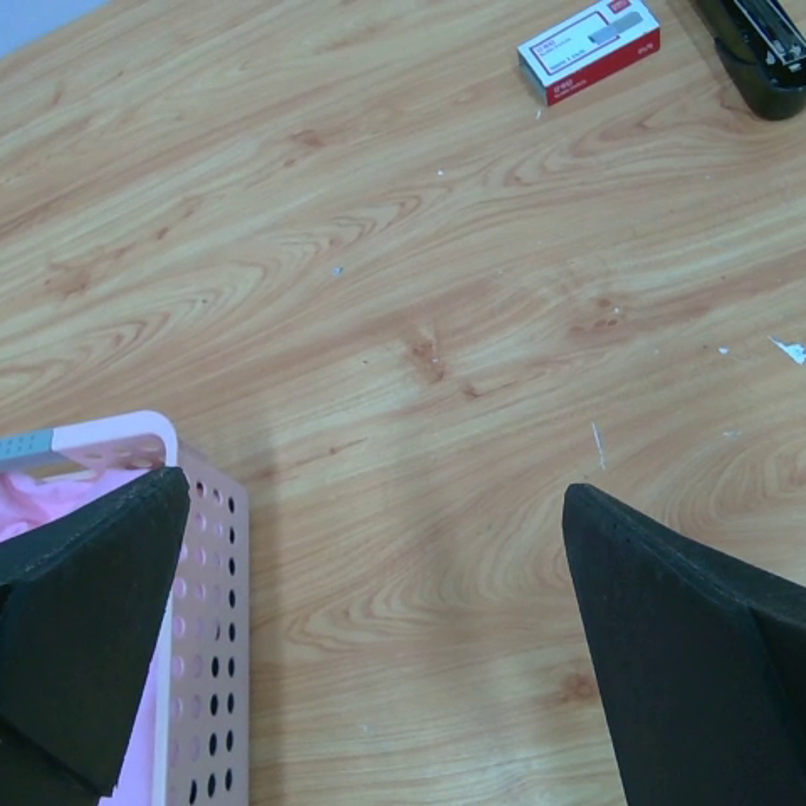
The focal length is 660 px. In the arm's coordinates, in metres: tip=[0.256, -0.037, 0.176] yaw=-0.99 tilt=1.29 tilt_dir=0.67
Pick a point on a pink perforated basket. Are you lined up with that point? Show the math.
Pink perforated basket: pixel (202, 654)
Going straight down, the gripper lands at: (490, 589)
Offset right in the picture ≈ -0.110 m
Offset up in the picture ≈ -0.031 m
Picture right, in the arm's axes = (cos(yaw), sin(yaw)) = (cos(-0.99), sin(-0.99)) = (0.549, -0.836)
Picture up, in the arm's axes = (-sin(yaw), cos(yaw)) = (0.836, 0.549)
Move = offset right × picture right + offset up × picture up = -0.110 × (0.549, -0.836) + (-0.031) × (0.836, 0.549) = (-0.086, 0.075) m
New position = tip + move = (0.256, -0.037) + (-0.086, 0.075) = (0.170, 0.038) m
Distance to move = √((-0.086)² + 0.075²) = 0.114 m
Lined up (within 0.02 m)? 0.114 ≥ 0.02, so no
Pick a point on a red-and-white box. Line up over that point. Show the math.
Red-and-white box: pixel (612, 34)
Going straight down, the gripper lands at: (490, 589)
Offset right in the picture ≈ 0.087 m
Offset up in the picture ≈ 0.292 m
Picture right, in the arm's axes = (cos(yaw), sin(yaw)) = (cos(-0.99), sin(-0.99)) = (0.549, -0.836)
Picture up, in the arm's axes = (-sin(yaw), cos(yaw)) = (0.836, 0.549)
Move = offset right × picture right + offset up × picture up = 0.087 × (0.549, -0.836) + 0.292 × (0.836, 0.549) = (0.292, 0.088) m
New position = tip + move = (0.256, -0.037) + (0.292, 0.088) = (0.548, 0.051) m
Distance to move = √(0.292² + 0.088²) = 0.305 m
Lined up before moving (within 0.02 m)? 0.305 ≥ 0.02, so no
